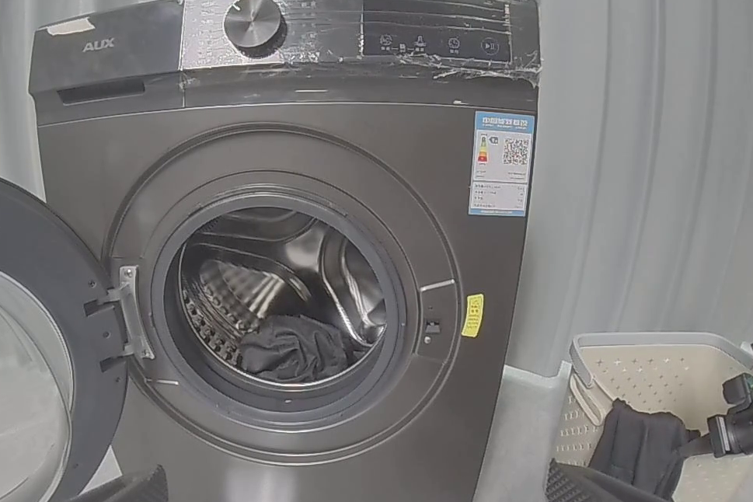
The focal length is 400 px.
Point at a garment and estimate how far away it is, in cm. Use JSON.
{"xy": [289, 346], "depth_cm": 63.4}
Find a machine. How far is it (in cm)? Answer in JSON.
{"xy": [258, 289], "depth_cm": 71.5}
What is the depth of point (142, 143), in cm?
41.7
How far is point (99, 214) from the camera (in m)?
0.449
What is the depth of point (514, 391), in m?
1.089
